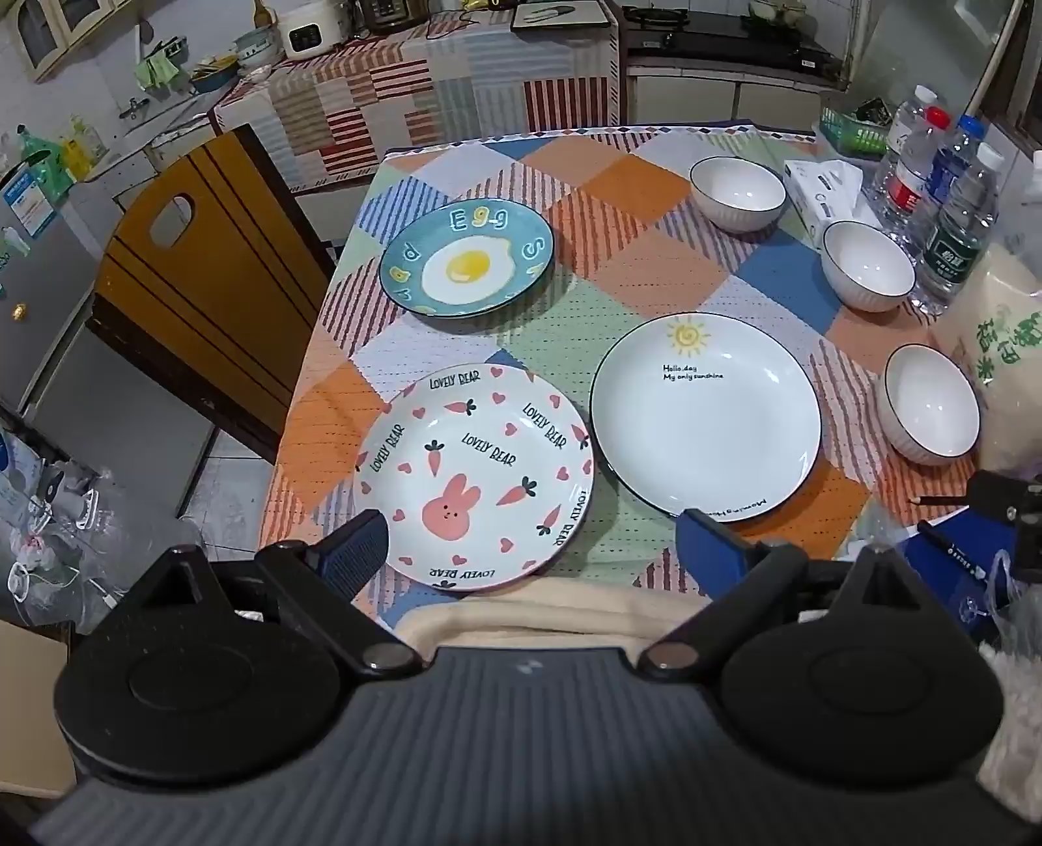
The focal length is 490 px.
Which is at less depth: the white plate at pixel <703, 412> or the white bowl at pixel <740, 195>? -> Should be the white plate.
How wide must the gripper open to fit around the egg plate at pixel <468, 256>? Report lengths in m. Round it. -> Roughly 0.19 meters.
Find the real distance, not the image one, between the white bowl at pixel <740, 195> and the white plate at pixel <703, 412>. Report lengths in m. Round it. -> ~0.32 meters
